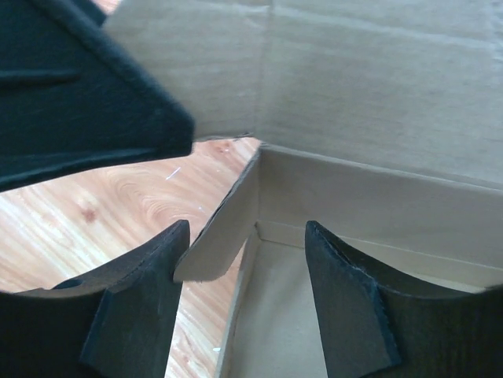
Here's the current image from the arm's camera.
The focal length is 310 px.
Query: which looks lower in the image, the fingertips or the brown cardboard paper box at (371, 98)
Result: the fingertips
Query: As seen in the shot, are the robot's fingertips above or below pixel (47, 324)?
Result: above
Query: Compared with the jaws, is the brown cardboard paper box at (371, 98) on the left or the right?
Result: right
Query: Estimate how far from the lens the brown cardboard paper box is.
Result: 8.5 centimetres
